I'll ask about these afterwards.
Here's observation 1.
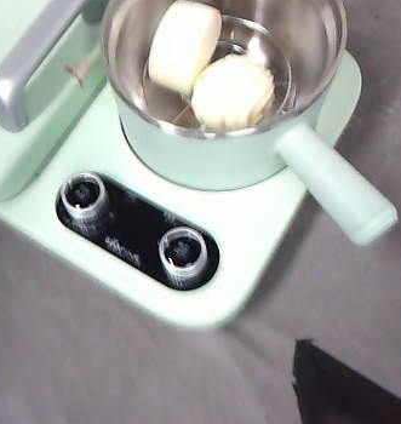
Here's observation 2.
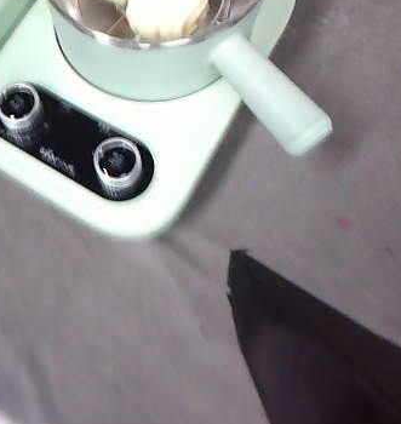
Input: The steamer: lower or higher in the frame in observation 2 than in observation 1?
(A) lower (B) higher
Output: B
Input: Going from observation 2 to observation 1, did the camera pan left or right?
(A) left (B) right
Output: A
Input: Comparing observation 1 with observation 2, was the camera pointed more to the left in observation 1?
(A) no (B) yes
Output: B
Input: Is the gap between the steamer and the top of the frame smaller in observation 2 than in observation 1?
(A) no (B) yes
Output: B
